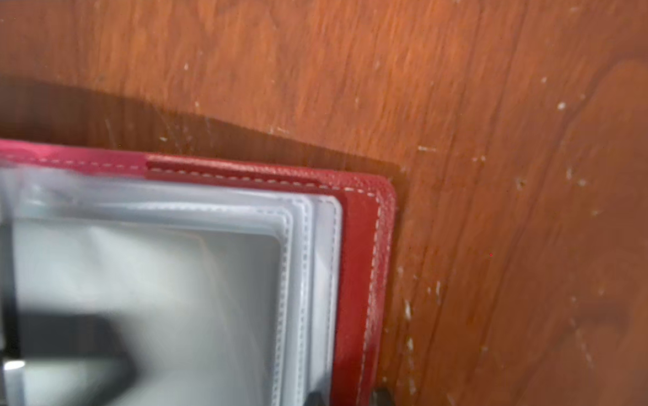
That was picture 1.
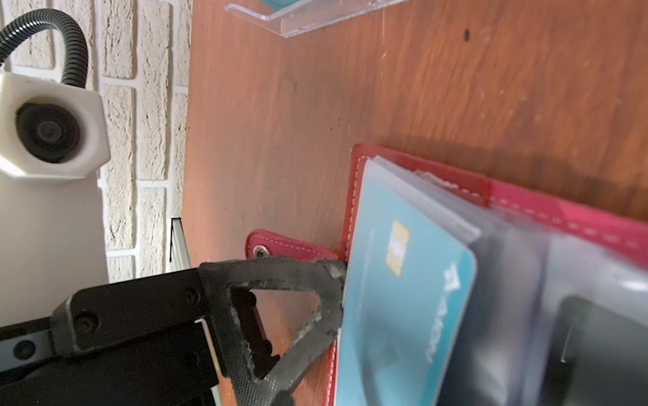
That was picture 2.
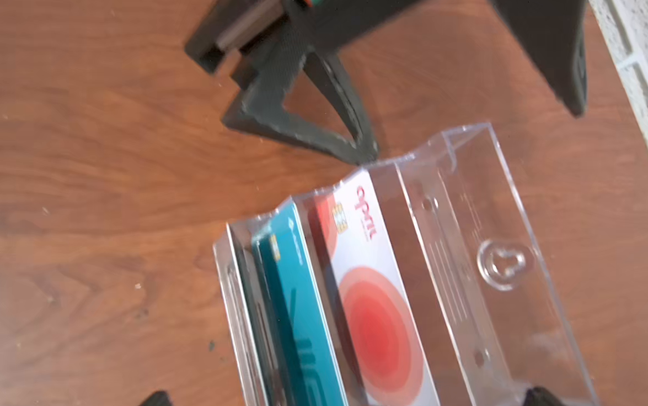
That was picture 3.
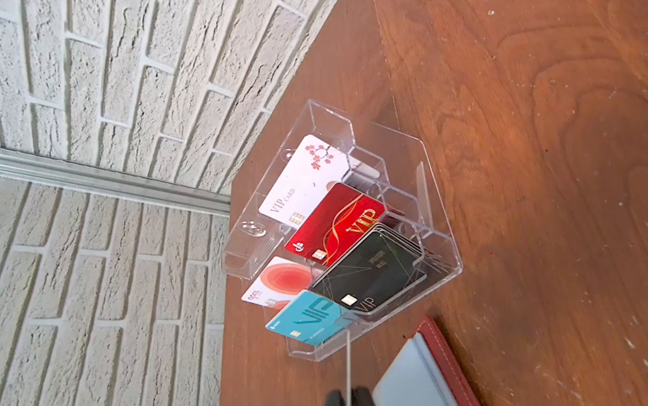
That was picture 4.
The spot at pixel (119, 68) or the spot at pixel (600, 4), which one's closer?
spot at pixel (600, 4)
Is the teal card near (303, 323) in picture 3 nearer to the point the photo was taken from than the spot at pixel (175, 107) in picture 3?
yes
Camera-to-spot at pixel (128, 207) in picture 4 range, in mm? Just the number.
787
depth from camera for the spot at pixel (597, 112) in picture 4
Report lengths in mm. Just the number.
174
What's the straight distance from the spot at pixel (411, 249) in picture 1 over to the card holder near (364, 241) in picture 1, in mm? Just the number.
11
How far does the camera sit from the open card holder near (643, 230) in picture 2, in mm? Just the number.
55
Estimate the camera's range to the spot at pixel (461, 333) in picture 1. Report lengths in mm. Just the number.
89
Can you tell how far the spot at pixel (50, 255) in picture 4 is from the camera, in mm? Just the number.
685
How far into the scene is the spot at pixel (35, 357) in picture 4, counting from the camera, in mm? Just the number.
612
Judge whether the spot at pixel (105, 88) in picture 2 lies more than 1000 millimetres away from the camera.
no
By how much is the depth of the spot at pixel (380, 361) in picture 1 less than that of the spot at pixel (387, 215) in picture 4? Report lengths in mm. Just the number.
132
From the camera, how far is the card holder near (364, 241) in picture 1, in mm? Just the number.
90
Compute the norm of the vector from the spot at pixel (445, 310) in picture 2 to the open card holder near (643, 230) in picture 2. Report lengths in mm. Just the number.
34
